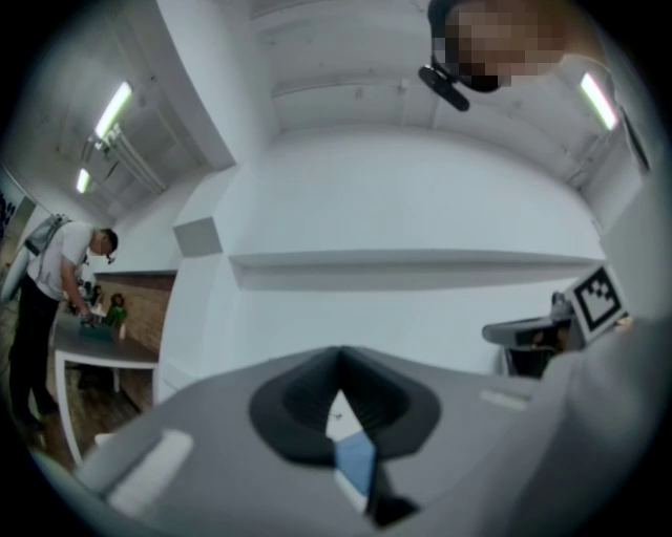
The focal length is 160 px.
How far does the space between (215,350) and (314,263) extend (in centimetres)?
68.7

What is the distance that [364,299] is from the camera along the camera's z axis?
768 millimetres

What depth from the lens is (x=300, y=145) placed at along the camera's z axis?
1.22 meters

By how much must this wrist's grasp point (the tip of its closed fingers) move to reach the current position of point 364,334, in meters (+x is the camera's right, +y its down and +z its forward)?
(0.120, 0.253, 0.591)

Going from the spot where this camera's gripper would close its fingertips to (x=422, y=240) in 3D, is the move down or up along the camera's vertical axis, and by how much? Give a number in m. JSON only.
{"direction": "up", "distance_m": 0.186}

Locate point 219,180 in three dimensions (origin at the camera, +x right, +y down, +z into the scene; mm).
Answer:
(-768, -577, 817)

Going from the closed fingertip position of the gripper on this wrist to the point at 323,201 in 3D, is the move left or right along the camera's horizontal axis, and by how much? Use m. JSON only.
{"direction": "left", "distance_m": 0.084}

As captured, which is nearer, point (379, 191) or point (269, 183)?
point (379, 191)

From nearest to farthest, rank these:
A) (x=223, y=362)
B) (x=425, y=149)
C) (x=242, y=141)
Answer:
(x=223, y=362) < (x=242, y=141) < (x=425, y=149)

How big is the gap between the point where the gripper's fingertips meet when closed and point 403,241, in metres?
0.68

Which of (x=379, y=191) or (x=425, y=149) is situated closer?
(x=379, y=191)

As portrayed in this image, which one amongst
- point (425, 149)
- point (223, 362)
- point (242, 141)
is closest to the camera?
point (223, 362)

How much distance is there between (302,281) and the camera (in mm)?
838

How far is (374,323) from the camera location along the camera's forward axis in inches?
28.18

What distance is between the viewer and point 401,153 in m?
1.03

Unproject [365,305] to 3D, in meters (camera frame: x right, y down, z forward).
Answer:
(0.140, 0.182, 0.755)

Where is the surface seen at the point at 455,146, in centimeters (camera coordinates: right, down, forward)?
(114.5, -119.4, 109.1)

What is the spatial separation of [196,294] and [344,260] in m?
0.81

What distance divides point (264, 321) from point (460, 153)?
2.02 m

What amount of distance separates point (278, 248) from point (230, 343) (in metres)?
0.59

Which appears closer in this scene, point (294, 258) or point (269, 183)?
point (294, 258)

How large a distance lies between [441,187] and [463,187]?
0.19 m

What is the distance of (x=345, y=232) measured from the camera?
0.75 metres

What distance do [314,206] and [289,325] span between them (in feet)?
2.15

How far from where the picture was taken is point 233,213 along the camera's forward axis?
807mm

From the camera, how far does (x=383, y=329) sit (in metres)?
0.70

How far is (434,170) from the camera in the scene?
916mm
